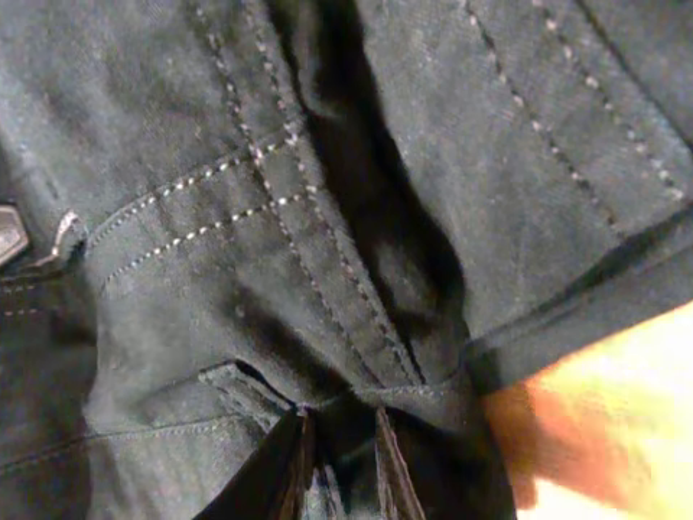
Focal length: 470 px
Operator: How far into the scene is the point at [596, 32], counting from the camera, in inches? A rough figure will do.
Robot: 3 in.
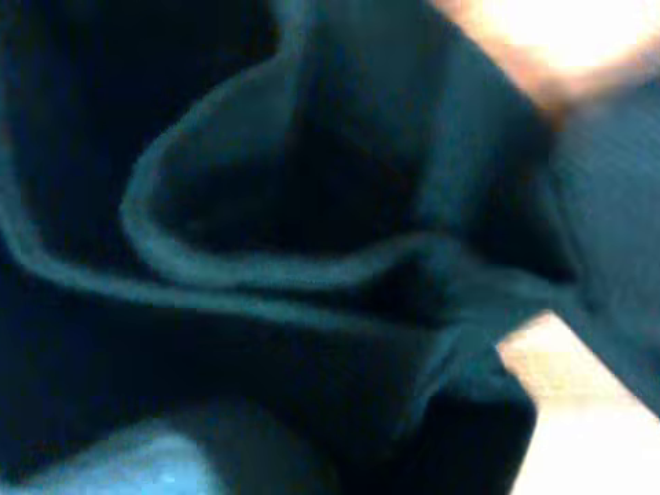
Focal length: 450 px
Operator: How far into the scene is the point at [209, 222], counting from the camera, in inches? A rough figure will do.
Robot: 3 in.
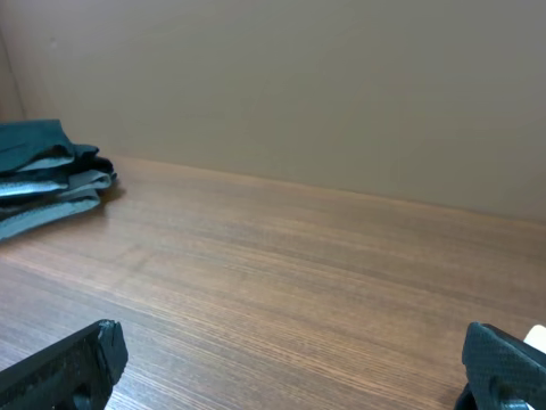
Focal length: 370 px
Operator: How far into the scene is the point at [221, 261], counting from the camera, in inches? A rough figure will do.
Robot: 18 in.
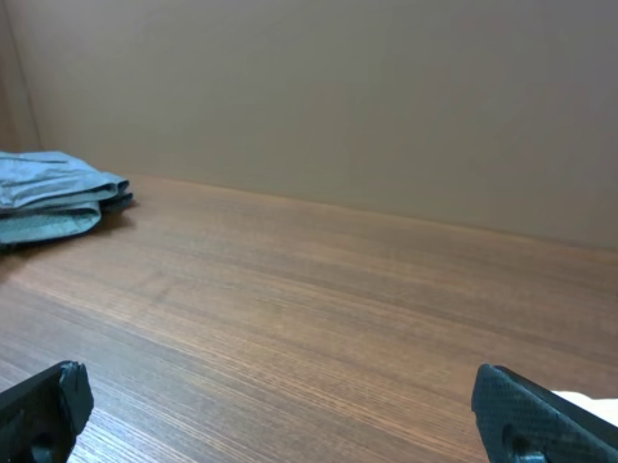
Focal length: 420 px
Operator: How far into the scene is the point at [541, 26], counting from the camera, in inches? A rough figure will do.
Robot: 19 in.
